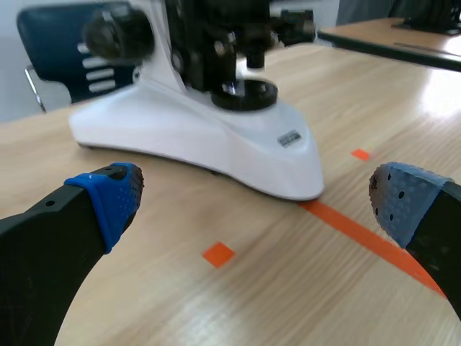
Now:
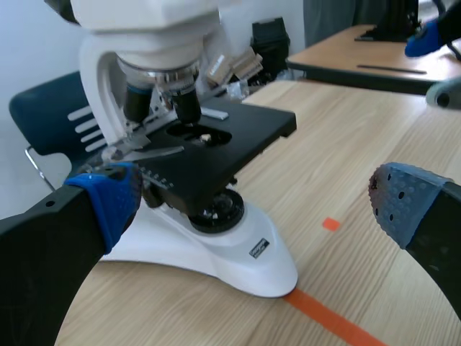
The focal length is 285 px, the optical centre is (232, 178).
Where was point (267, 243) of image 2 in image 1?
[299, 136]
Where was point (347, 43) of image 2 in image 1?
[383, 27]
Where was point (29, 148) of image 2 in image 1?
[29, 69]
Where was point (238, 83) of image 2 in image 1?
hidden
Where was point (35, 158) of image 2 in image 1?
[35, 82]
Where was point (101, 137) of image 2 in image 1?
[110, 79]
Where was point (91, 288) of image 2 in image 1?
[75, 170]
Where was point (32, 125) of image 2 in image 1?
[38, 44]
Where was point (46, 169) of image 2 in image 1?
[44, 96]
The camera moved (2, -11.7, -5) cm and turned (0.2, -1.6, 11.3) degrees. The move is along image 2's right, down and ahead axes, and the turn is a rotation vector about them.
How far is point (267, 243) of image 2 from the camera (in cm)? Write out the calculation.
Same point in image 1: (299, 136)
Lens distortion: small
Corrected for the turn = (299, 136) rotated by (-0.2, 1.6, -11.3) degrees = (298, 124)
Shift in y = 124 - 243 = -119 px
Pixels from centre = 124 - 178 = -54 px
Depth = (focal length * move down - pixels from centre * move ahead) / shift = (285 * (-11.7) - (-54) * (-5)) / (-119) = (-3334.5 - 270) / (-119) = -3604.5 / (-119) = 30.3 cm
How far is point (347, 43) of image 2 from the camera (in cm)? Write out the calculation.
Same point in image 1: (383, 27)
Lens distortion: small
Corrected for the turn = (383, 27) rotated by (-0.2, 1.6, -11.3) degrees = (360, -2)
Shift in y = -2 - 43 = -45 px
Pixels from centre = -2 - 178 = -180 px
Depth = (focal length * move down - pixels from centre * move ahead) / shift = (285 * (-11.7) - (-180) * (-5)) / (-45) = (-3334.5 - 900) / (-45) = -4234.5 / (-45) = 94.1 cm
